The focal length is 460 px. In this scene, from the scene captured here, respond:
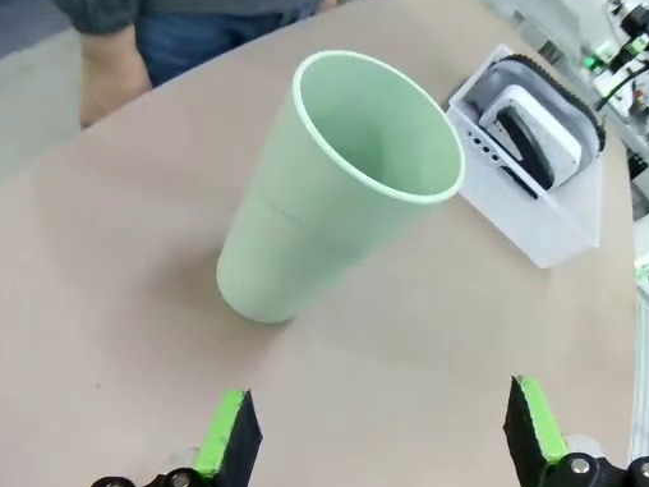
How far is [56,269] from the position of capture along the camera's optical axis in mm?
250

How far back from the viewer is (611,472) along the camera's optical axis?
0.270ft

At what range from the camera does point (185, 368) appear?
25.8 centimetres

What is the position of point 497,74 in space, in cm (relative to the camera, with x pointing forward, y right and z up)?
(55.0, 22.4, 22.2)

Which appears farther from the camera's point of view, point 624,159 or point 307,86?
point 624,159

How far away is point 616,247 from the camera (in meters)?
0.610

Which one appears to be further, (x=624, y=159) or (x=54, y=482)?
(x=624, y=159)

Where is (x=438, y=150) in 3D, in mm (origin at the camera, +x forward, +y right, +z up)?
(222, 56, 46)

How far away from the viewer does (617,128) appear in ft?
5.447

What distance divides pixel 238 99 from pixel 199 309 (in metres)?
0.203

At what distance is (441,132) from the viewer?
22.0 cm

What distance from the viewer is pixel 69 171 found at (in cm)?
28.4

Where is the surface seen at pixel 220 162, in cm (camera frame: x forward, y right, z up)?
(34.9, -8.1, 6.2)

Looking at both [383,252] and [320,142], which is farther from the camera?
[383,252]

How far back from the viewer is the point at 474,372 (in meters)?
0.357

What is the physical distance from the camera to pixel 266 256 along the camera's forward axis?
0.234 metres

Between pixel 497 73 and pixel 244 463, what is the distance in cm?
57.3

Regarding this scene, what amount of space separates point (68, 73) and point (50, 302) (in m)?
1.267

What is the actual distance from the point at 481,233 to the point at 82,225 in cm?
36.6

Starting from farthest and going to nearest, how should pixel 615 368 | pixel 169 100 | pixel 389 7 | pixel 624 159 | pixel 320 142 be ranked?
pixel 624 159 > pixel 389 7 > pixel 615 368 > pixel 169 100 > pixel 320 142

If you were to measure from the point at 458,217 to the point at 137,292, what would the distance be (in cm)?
31.4

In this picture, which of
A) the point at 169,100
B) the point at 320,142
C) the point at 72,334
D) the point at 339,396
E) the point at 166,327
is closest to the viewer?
the point at 320,142

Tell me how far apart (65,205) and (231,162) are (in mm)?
133
